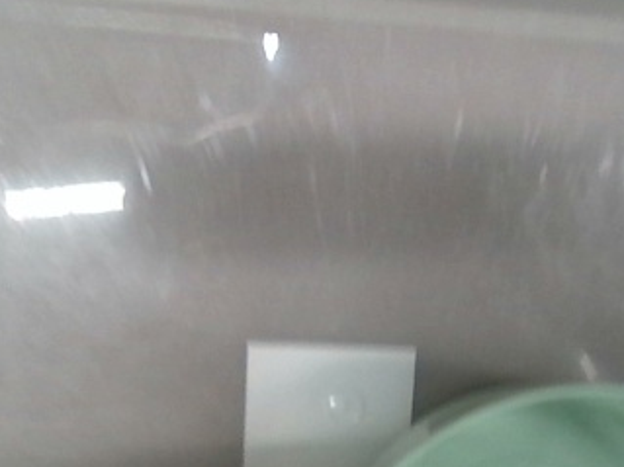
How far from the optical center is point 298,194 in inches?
8.03

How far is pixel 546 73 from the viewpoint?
0.205 m

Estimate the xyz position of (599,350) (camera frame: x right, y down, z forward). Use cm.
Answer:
(8.2, 3.3, 21.0)

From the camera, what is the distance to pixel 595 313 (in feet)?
0.686

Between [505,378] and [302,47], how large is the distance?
0.346ft

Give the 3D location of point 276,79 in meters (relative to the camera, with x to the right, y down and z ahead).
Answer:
(-0.009, -0.040, 0.202)

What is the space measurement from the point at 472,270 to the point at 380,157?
1.57 inches

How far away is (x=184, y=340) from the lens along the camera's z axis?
204 millimetres

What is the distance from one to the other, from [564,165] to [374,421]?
88mm

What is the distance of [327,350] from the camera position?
0.206m

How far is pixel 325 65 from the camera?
202 millimetres

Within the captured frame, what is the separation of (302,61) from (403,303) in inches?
2.73

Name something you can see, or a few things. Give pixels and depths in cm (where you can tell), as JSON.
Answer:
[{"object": "clear box", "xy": [69, 339]}, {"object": "white sticker", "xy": [327, 409], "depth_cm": 20.7}]

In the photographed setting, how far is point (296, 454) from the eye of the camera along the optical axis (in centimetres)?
20.7

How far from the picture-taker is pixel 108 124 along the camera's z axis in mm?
201
